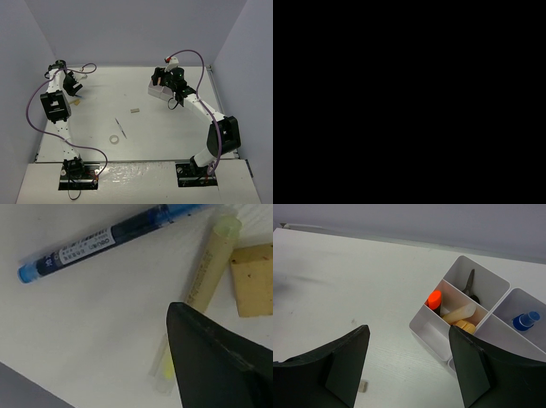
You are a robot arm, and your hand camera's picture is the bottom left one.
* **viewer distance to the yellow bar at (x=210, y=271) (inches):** 7
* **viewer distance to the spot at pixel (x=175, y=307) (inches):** 6
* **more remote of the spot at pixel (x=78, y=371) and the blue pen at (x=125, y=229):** spot at pixel (x=78, y=371)
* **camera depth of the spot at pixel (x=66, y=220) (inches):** 7
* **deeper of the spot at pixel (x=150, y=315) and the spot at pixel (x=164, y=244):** spot at pixel (x=150, y=315)
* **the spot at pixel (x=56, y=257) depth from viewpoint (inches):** 7
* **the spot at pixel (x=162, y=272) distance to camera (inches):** 7
